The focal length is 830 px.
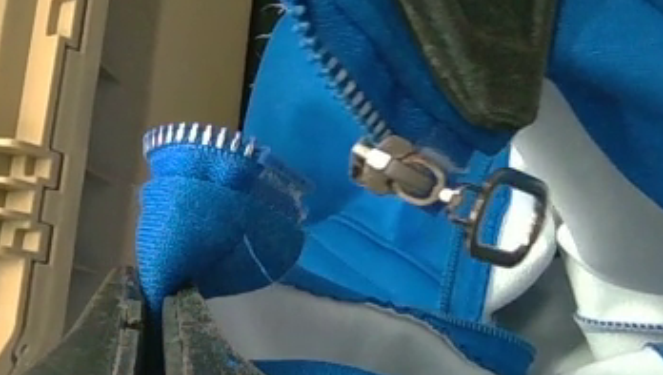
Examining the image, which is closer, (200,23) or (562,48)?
(562,48)

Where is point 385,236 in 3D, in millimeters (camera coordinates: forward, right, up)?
(451, 26, -26)

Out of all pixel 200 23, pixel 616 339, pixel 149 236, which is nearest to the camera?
pixel 149 236

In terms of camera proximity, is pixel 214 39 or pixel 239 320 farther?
pixel 214 39

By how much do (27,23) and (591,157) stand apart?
1.107 feet

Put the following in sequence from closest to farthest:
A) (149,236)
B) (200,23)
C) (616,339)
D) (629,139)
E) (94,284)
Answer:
(149,236), (629,139), (616,339), (94,284), (200,23)

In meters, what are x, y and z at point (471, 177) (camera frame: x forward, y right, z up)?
(0.151, 0.023, 0.002)

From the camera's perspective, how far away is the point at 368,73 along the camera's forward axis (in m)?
0.130

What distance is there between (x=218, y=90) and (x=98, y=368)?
0.478 meters

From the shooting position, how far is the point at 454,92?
0.448 feet

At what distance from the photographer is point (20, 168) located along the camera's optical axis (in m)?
0.412

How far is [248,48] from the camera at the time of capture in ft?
1.956

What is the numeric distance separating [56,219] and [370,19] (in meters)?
0.327

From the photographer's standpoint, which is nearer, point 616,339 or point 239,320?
point 239,320

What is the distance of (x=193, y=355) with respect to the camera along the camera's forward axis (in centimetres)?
10.0

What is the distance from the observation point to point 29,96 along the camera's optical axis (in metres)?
0.421

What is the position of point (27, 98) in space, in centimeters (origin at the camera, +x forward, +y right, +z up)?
(42.2, -16.2, 4.8)

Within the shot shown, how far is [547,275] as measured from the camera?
36.8cm

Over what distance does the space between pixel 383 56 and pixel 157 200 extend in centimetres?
4.3

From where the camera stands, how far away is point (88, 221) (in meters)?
0.451

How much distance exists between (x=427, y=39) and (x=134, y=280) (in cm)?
6.1

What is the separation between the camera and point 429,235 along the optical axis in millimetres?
431

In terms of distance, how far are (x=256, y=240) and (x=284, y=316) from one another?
2.7 cm
